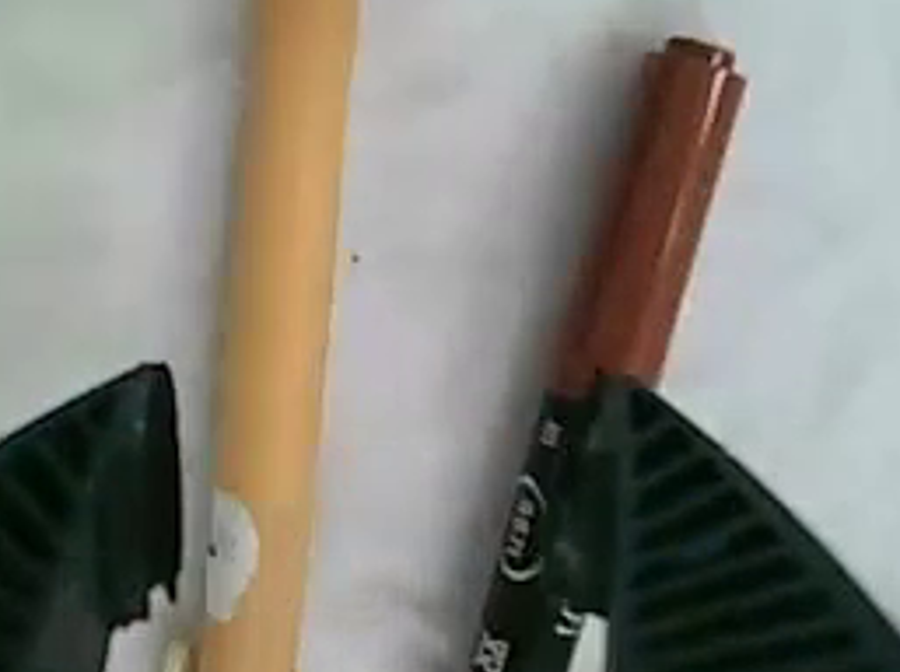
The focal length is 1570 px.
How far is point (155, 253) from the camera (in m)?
0.17
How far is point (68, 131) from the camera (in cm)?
17.0
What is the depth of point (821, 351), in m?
0.18
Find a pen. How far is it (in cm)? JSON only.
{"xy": [264, 341], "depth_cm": 16.8}
